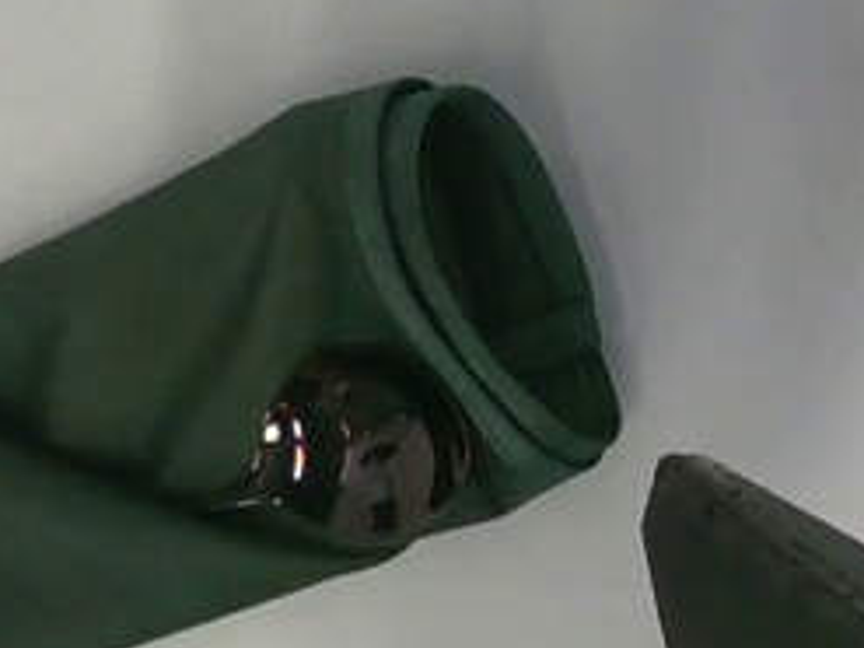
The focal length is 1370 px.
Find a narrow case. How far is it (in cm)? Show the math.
Location: (131, 404)
Edges: (17, 257), (204, 622)
Size in pixels = √((204 − 17)² + (622 − 257)²) = 410 px
True size ≈ 9.5 cm
Distance = focal length × true size ÷ size in pixels = 1370 × 9.5 ÷ 410 = 31.7 cm
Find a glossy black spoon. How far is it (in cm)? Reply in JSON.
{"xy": [355, 450], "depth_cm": 27.4}
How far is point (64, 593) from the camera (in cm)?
32.0
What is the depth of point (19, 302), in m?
0.321
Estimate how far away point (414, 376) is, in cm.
26.8
